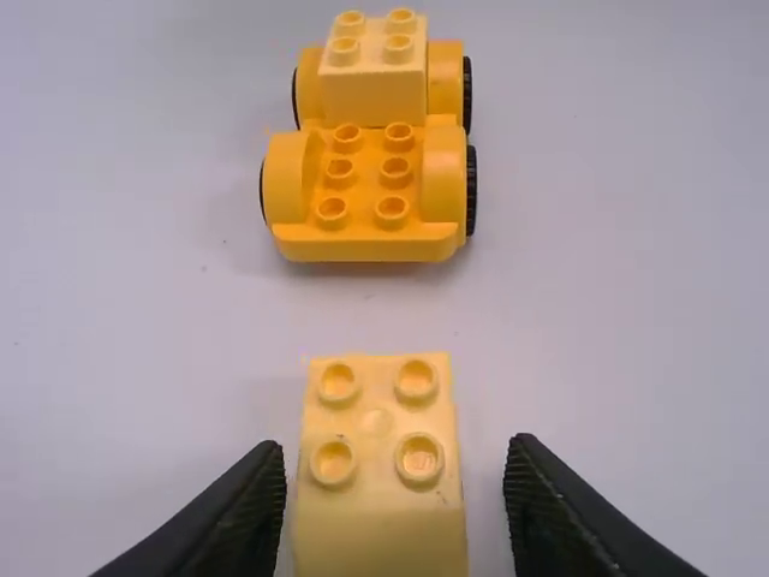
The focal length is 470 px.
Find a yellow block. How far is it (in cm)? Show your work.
Position in the image: (351, 192)
Edge pixels: (263, 191), (466, 187)
Span in pixels = sqrt((466 - 263)^2 + (191 - 187)^2) = 203 px
Physical span ≈ 5.4 cm
Depth = focal length * physical span / span in pixels = 470 * 5.4 / 203 = 12.5 cm
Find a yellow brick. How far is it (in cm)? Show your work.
Position in the image: (373, 71)
Edge pixels: (319, 67), (425, 67)
Span in pixels = 425 - 319 = 106 px
Physical span ≈ 3.2 cm
Depth = focal length * physical span / span in pixels = 470 * 3.2 / 106 = 14.2 cm
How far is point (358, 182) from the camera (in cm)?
13.6
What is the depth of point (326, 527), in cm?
8.3
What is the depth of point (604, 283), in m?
0.14
